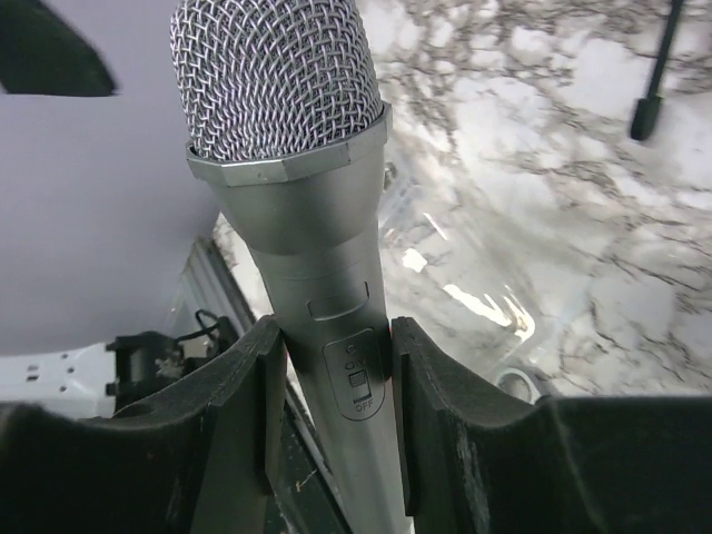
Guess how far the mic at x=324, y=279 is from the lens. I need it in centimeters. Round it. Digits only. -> 11
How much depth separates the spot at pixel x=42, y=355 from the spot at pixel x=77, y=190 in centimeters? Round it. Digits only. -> 18
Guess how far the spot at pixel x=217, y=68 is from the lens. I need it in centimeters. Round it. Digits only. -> 8
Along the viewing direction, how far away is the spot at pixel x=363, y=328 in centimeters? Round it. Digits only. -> 12
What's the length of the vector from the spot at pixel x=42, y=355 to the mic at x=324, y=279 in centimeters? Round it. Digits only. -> 43
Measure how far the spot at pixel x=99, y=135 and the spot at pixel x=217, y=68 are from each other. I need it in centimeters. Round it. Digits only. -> 60
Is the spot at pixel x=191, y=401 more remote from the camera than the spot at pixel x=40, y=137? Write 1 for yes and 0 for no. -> 0
